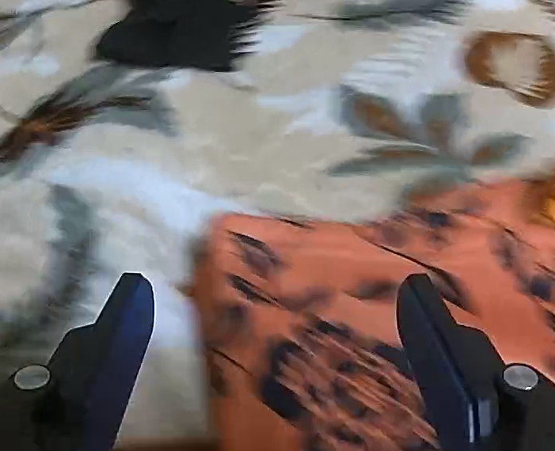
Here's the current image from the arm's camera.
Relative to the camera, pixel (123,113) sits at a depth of 0.287 metres.
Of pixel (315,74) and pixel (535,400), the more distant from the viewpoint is pixel (315,74).
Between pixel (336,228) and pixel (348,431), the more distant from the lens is pixel (336,228).
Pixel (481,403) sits 0.078 metres from the camera.
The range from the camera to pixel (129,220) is 0.239 metres.
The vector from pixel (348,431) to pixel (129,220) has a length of 0.146 metres.
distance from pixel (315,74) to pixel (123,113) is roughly 0.163 metres
